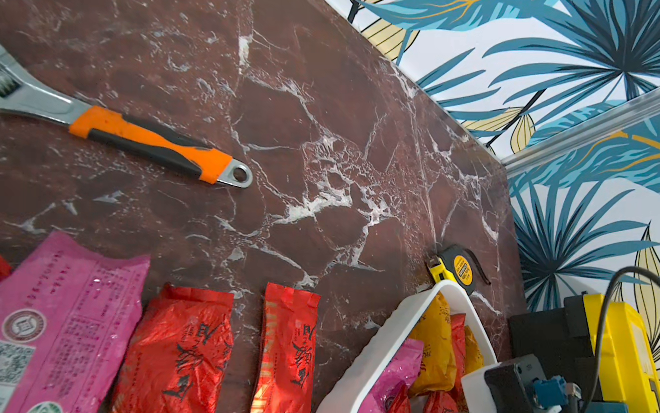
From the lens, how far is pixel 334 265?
13.90 inches

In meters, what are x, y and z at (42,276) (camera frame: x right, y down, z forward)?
(-0.150, 0.036, 0.193)

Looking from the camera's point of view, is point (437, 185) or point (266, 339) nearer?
point (266, 339)

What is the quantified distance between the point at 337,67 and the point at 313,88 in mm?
65

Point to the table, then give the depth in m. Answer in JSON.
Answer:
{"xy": [306, 96], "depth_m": 0.407}

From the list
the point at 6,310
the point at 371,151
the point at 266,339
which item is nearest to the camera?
the point at 6,310

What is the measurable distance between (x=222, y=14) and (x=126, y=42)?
0.106 metres

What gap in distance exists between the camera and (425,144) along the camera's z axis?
555mm

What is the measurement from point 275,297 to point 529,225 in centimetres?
69.8

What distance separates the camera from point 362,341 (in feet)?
1.131

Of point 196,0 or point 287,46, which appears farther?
point 287,46

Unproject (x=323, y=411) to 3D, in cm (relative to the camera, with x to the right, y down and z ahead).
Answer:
(-0.4, 16.0, 26.7)

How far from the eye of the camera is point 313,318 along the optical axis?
30.4 cm

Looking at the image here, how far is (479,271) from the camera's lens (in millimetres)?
539

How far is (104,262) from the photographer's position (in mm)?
216

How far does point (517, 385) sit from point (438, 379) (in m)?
0.125

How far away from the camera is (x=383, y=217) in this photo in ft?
1.405

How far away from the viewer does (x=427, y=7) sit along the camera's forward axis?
0.521 meters
